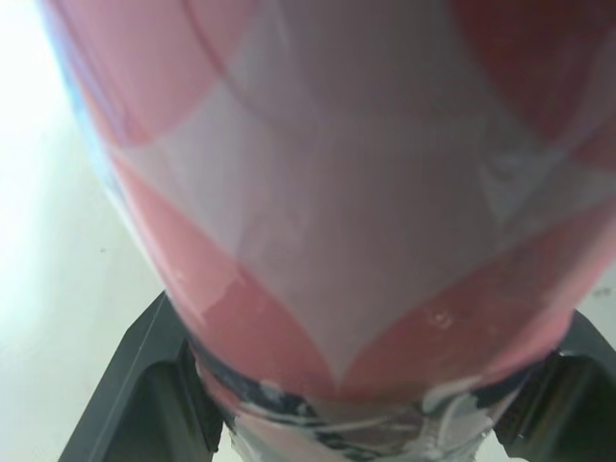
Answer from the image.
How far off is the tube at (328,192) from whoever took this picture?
approximately 0.052 meters

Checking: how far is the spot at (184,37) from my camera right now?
approximately 0.056 meters

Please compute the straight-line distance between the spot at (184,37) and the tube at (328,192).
approximately 0.032 meters

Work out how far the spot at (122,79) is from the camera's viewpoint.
approximately 0.061 meters

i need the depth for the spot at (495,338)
approximately 0.058 meters

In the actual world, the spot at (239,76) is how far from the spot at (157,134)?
approximately 0.017 meters

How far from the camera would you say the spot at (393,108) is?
approximately 0.053 meters

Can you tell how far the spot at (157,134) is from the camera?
approximately 0.060 meters

